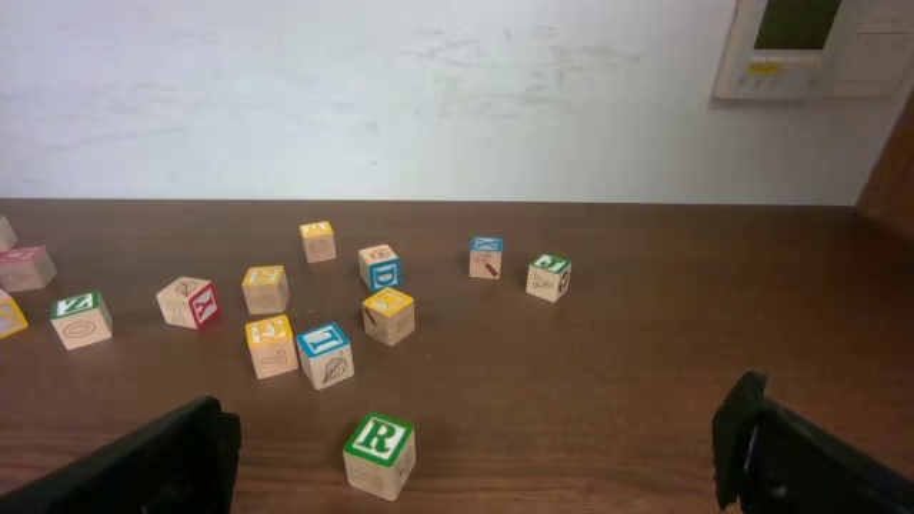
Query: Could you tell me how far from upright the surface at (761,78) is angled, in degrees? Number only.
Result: 1
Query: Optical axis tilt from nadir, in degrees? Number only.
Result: 60
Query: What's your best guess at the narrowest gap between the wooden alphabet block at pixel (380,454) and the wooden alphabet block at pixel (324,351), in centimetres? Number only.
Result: 6.6
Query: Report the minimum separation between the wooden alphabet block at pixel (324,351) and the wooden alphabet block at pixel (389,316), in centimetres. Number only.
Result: 3.0
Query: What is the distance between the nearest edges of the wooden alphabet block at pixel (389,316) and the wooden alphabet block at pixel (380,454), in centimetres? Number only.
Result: 9.6
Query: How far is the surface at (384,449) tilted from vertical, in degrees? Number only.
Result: 88
